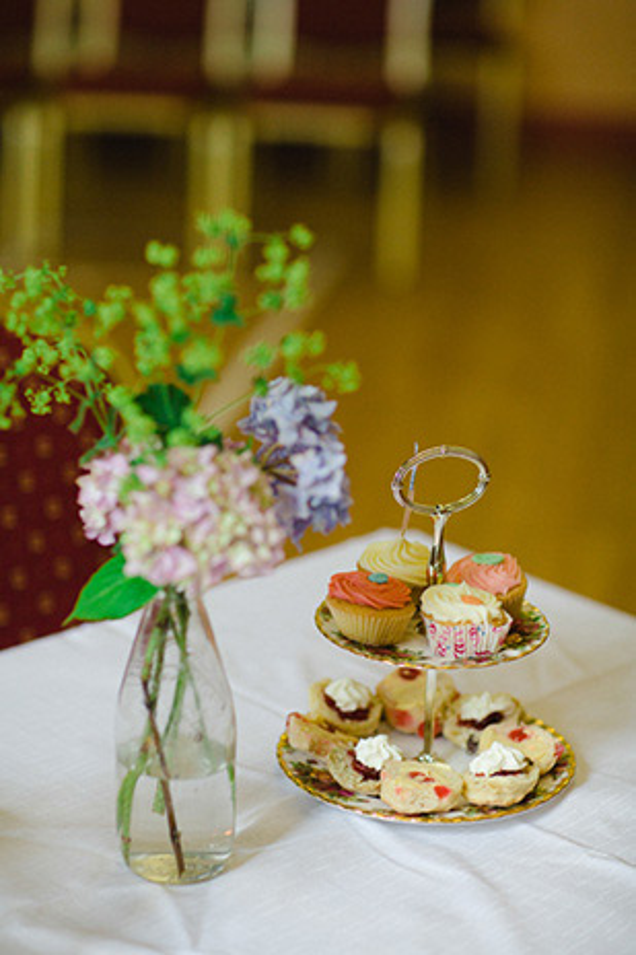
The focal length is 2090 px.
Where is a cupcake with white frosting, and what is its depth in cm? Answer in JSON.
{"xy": [464, 622], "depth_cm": 144.4}
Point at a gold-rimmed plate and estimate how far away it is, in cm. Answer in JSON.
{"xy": [464, 814], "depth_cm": 144.5}
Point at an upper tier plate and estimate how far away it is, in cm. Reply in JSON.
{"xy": [420, 651], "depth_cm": 147.3}
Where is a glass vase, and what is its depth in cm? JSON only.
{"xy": [175, 746], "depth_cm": 133.3}
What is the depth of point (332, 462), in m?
1.280
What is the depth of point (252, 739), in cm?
157.0
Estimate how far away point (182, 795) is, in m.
1.341
